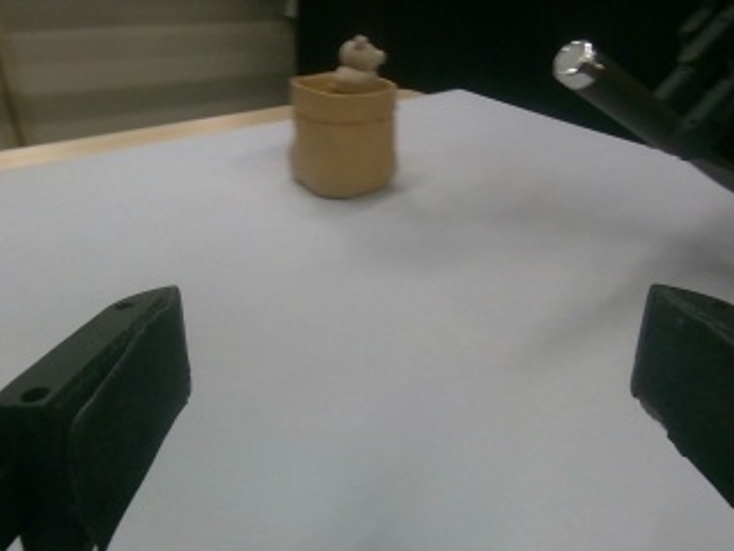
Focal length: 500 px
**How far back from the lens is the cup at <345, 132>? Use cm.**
That's 34.4 cm.

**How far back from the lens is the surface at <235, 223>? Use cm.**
That's 32.9 cm.

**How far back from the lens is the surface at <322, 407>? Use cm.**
That's 20.9 cm.

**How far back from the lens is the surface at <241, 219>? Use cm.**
That's 33.4 cm.

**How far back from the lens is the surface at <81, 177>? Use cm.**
That's 35.9 cm.

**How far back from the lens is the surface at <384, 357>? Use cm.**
That's 23.8 cm.

